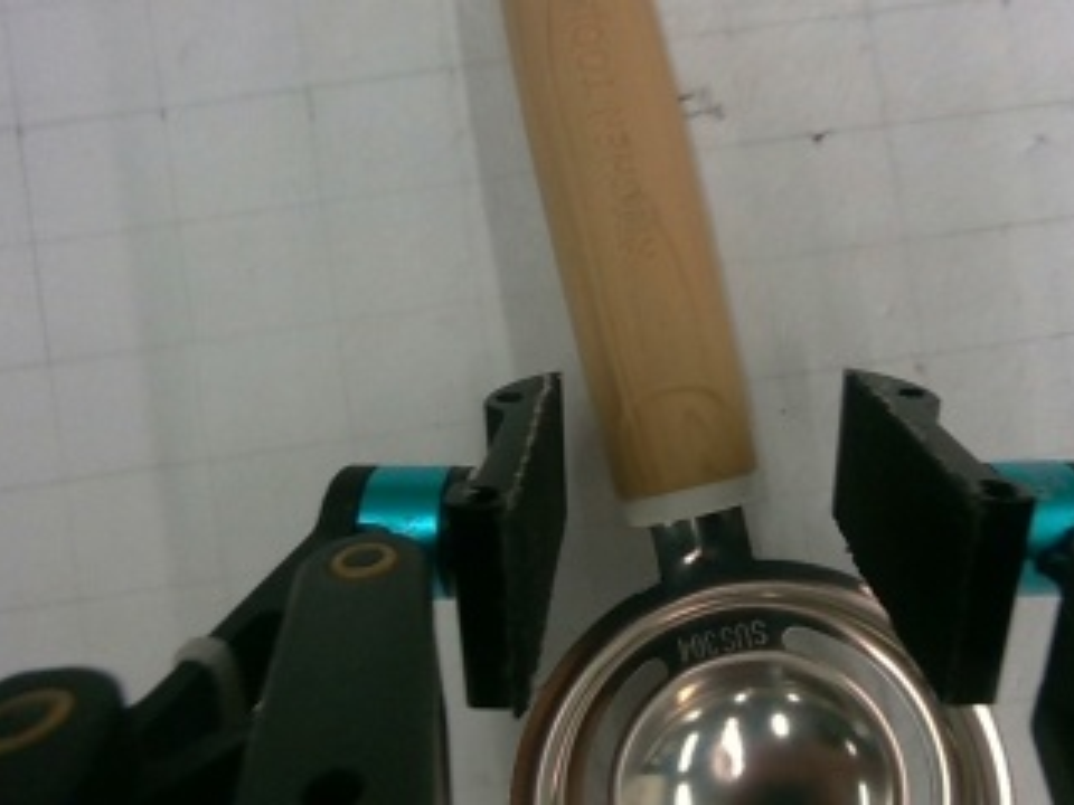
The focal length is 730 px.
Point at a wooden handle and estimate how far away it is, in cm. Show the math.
Pixel: (636, 246)
Edge pixels: (558, 268), (708, 233)
Apparent size = sqrt((708 - 558)**2 + (268 - 233)**2) = 154 px
True size ~ 2.2 cm
Depth = focal length * true size / apparent size = 730 * 2.2 / 154 = 10.4 cm
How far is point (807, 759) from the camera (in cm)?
8.4
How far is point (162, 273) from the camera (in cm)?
11.6
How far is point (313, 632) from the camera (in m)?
0.06
